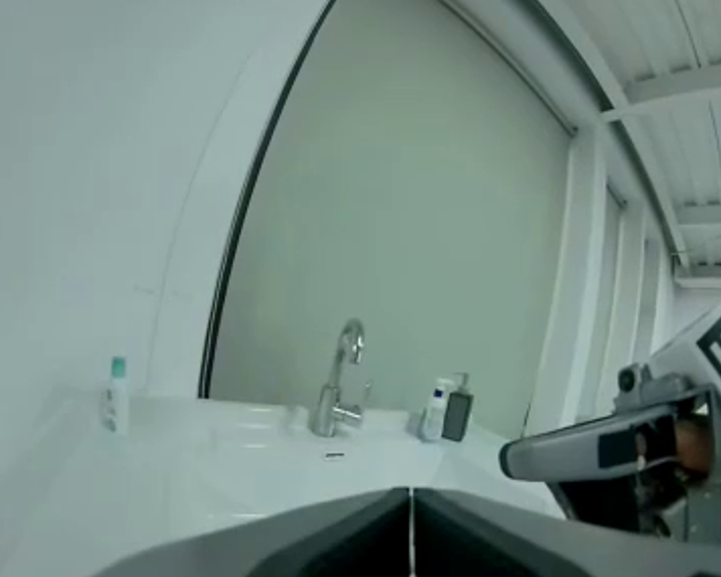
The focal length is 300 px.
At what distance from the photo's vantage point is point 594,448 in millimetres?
114

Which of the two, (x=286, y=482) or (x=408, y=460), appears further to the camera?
(x=408, y=460)

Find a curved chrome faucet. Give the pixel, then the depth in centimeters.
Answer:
(329, 407), 60.2 centimeters

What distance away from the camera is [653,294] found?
6.948 feet

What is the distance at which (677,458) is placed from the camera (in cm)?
10.0

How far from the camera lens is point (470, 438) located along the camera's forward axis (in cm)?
77.4

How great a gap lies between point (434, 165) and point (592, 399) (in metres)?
1.99

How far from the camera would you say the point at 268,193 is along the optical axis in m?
0.83

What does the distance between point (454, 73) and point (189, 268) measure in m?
1.27

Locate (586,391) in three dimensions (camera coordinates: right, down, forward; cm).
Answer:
(156.3, 68.4, 167.8)

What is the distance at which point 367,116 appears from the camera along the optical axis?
96.8 cm

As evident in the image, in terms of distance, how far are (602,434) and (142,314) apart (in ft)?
2.20

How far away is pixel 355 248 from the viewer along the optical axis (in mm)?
941

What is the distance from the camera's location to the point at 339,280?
913 millimetres

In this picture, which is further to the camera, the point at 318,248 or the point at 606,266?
the point at 606,266

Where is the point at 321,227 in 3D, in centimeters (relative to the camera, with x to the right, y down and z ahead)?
(-11.4, -17.5, 89.1)

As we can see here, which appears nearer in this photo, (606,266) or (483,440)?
(483,440)

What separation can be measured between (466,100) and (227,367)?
1.35 m
